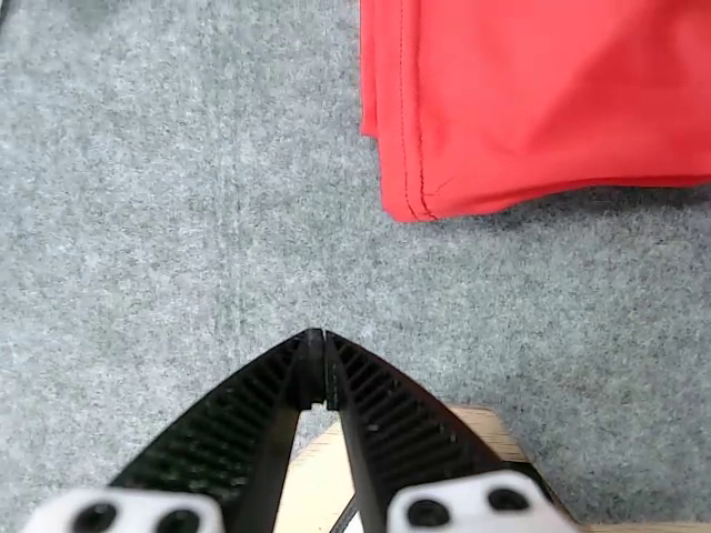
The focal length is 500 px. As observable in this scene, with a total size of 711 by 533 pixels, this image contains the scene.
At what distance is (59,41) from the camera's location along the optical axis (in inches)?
9.85

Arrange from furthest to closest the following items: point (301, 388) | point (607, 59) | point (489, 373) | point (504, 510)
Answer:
point (489, 373) → point (607, 59) → point (301, 388) → point (504, 510)

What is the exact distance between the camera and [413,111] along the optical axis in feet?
0.683

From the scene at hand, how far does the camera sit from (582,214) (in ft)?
0.693

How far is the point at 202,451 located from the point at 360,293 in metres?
0.149

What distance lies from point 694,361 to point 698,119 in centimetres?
9.7

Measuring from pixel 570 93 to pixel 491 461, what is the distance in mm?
156

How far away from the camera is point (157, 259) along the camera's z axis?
0.825ft

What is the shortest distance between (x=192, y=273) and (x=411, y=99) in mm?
131

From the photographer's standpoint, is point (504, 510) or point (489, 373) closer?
point (504, 510)

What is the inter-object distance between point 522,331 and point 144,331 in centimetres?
18.2

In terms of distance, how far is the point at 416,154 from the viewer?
0.207 m

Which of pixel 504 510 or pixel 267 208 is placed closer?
pixel 504 510

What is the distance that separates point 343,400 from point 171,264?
0.168 meters

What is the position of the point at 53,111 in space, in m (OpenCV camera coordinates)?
(-0.145, -0.076, 0.254)

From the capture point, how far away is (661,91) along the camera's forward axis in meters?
0.188

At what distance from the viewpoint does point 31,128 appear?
257 millimetres

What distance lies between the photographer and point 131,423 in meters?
0.263

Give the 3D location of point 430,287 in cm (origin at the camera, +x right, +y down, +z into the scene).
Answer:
(3.9, 1.1, 22.6)

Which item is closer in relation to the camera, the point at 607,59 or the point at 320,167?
the point at 607,59

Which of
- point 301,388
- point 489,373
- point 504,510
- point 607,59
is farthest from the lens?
point 489,373

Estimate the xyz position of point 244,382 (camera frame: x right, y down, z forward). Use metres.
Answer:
(-0.021, 0.026, 0.109)

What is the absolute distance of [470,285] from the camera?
0.222 m
